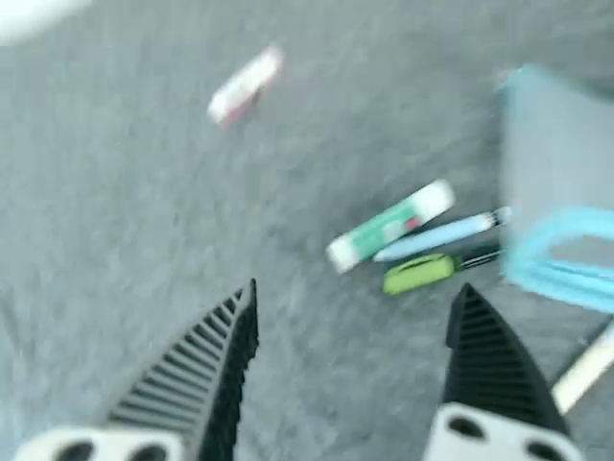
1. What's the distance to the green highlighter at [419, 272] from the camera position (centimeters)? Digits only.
25.8
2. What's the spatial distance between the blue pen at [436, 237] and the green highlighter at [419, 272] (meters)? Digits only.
0.024
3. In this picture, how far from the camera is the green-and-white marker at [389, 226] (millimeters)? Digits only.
265
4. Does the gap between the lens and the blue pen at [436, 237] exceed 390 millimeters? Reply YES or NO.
NO
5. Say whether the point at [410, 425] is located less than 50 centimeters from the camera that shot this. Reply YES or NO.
YES
